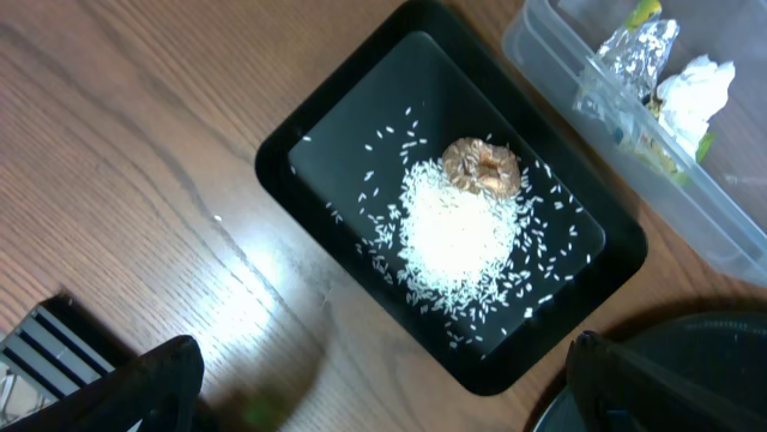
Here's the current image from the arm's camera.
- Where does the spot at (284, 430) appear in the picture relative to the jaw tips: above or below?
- below
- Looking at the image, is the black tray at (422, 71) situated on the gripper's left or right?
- right
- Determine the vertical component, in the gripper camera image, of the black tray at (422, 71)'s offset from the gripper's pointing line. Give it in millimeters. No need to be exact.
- up: 39 mm
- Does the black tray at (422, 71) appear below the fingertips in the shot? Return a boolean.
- false
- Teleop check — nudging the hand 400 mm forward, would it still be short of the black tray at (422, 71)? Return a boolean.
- false
